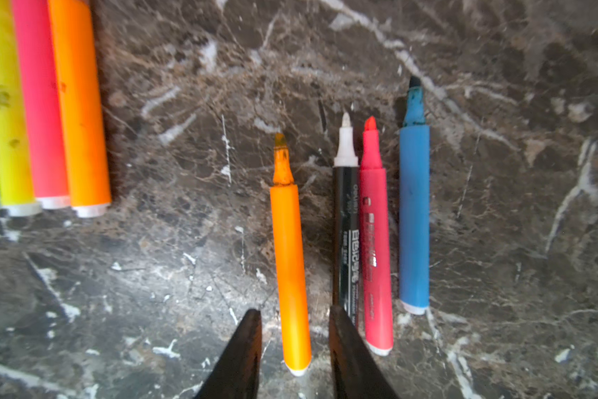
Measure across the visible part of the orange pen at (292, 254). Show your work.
Real size ~ 1.4 cm
Edges: (275, 256), (303, 253)
Size in the image = sqrt((303 - 275)**2 + (256 - 253)**2) = 28 px
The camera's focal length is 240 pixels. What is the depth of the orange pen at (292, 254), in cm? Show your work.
Depth = focal length * real size / size in the image = 240 * 1.4 / 28 = 12.0 cm
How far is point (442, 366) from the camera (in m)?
0.150
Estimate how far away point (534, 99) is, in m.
0.143
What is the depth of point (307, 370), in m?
0.144
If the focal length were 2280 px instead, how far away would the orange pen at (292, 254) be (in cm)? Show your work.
Depth = focal length * real size / size in the image = 2280 * 1.4 / 28 = 114.0 cm
